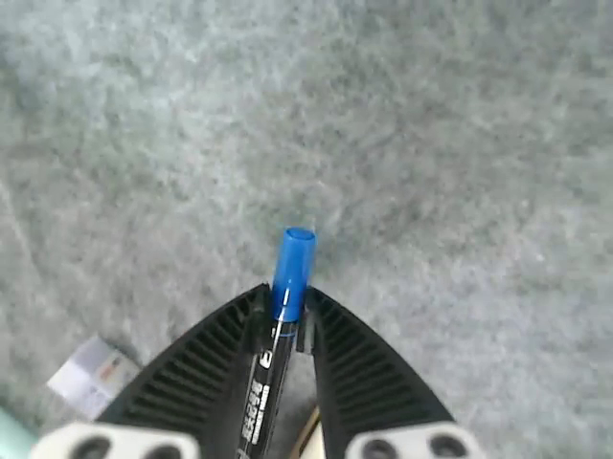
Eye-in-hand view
To push the small pale block seen at <95, 376> off the nearer of the photo's left and right edges, which side of it do I poke, right or left?
=> right
Suppose the image were accidentally flipped top-to-bottom. On which side of centre would the small pale block seen at <95, 376> then be, right or left?
=> left
